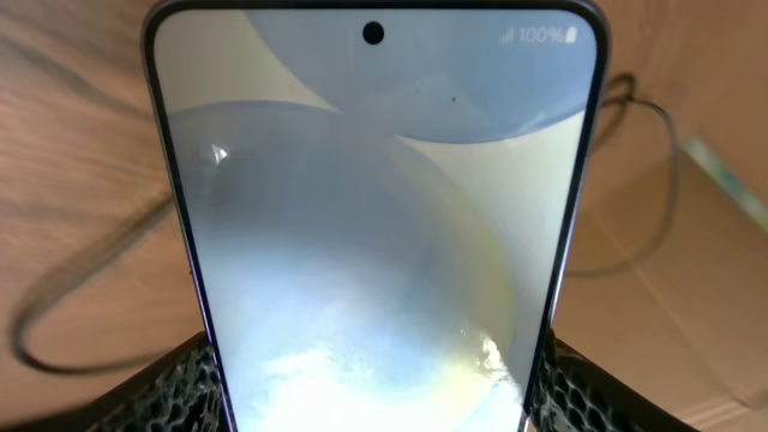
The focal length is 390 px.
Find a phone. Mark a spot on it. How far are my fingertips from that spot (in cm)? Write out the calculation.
Where the fingertips would meet: pixel (381, 355), depth ≈ 9.5 cm
Phone: pixel (377, 124), depth ≈ 6.7 cm
Ahead = object depth − fingertip depth = 6.7 − 9.5 = -2.8 cm
Right of the fingertips ≈ 0.0 cm
Down from the fingertips ≈ -5.0 cm
Distance = √(ahead² + right² + down²) = √((-2.8)² + 0.0² + (-5.0)²) = 5.7 cm
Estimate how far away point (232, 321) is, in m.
0.08
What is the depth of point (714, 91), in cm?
51.8
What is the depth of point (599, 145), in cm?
46.9
